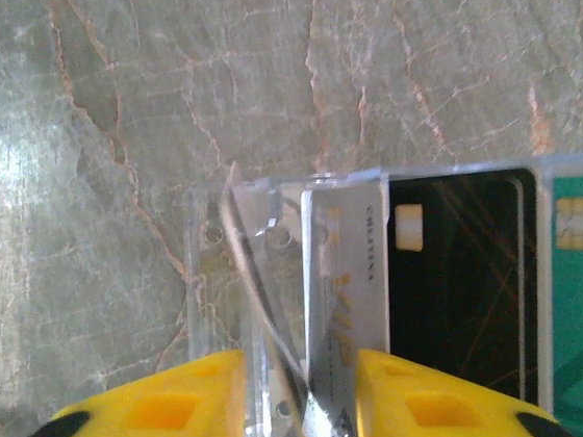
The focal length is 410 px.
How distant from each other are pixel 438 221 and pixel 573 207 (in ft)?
0.09

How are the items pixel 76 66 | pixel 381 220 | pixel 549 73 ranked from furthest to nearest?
1. pixel 549 73
2. pixel 76 66
3. pixel 381 220

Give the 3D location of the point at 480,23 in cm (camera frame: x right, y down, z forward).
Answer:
(8.3, -8.6, 17.5)

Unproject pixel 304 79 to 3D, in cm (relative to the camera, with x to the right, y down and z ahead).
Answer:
(0.5, -5.7, 16.6)

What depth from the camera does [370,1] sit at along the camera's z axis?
0.553ft

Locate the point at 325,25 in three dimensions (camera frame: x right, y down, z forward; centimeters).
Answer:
(1.4, -8.0, 16.7)

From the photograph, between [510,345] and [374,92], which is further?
[374,92]

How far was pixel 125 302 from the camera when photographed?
0.527 ft

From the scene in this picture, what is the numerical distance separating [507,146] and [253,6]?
0.409 ft

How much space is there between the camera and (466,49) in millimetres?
174

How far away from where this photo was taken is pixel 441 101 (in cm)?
17.4

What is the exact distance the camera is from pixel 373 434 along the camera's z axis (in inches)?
2.93

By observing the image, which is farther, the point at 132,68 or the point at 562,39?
the point at 562,39

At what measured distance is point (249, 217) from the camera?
0.17 meters

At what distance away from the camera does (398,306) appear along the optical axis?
0.329ft

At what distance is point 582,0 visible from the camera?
0.18 metres

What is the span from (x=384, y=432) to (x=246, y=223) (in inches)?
4.34

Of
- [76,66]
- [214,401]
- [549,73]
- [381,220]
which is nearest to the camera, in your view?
[214,401]

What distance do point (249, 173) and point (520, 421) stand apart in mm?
126

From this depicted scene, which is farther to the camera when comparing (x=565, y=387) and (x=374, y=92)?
(x=374, y=92)

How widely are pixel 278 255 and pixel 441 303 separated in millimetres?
85

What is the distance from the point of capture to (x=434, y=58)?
0.567 ft

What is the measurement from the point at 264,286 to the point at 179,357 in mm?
44
